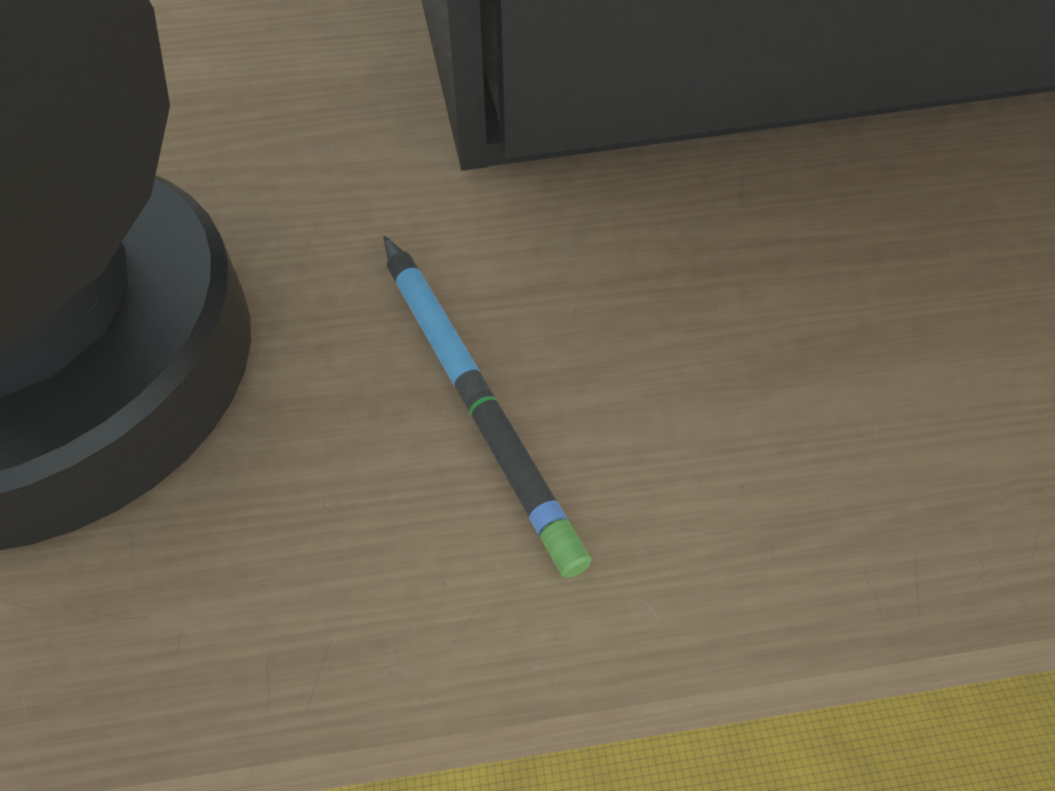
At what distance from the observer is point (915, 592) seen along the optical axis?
23.7 cm

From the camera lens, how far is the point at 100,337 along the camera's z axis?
0.804 ft

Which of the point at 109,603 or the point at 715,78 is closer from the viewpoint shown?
the point at 109,603

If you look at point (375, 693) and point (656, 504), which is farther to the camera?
point (656, 504)

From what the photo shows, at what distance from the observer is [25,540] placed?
0.784 feet

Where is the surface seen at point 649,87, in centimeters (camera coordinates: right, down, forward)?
(4.4, -11.3, 31.1)

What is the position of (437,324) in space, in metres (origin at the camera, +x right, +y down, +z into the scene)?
(-0.030, -0.023, 0.281)

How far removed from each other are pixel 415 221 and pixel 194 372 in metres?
0.111

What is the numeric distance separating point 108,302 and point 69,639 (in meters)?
0.094

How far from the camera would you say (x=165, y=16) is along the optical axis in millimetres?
403

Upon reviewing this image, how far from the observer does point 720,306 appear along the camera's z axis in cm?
29.8

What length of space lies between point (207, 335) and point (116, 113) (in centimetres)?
7.1

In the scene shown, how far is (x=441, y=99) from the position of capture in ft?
1.200

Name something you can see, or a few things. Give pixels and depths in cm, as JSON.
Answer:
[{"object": "pen", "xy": [489, 417], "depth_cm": 26.0}]

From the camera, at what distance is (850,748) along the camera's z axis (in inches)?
36.54

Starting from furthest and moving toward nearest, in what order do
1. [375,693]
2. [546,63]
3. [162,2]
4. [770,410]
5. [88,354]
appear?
[162,2], [546,63], [770,410], [88,354], [375,693]

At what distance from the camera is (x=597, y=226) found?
12.63 inches

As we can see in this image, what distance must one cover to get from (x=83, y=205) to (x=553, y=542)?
0.145m
